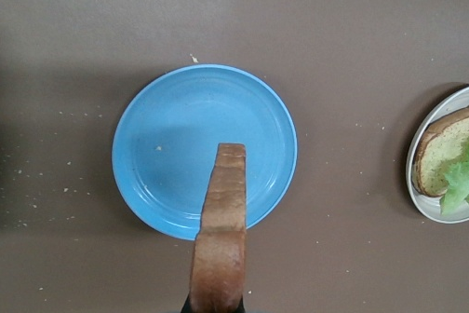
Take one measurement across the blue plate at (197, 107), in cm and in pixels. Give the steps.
True size ≈ 19.5 cm
Opposite edges: (114, 170), (294, 130)
Size in the image = √((294 - 114)² + (170 - 130)²) = 184 px
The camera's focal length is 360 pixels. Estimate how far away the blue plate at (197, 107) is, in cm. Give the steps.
Depth = focal length × true size / size in the image = 360 × 19.5 / 184 = 38.2 cm
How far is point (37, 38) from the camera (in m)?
0.330
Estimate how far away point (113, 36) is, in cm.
34.6
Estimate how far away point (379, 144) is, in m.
0.464
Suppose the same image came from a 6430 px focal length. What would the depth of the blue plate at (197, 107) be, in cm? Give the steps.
Depth = focal length × true size / size in the image = 6430 × 19.5 / 184 = 681.4 cm
